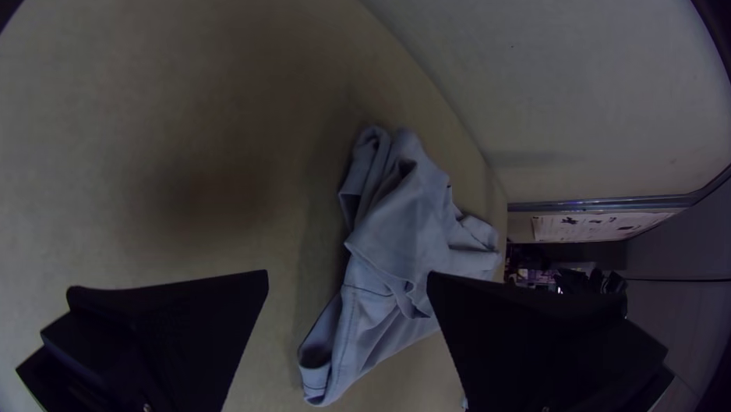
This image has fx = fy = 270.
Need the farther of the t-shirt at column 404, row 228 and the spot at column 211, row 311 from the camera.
the t-shirt at column 404, row 228
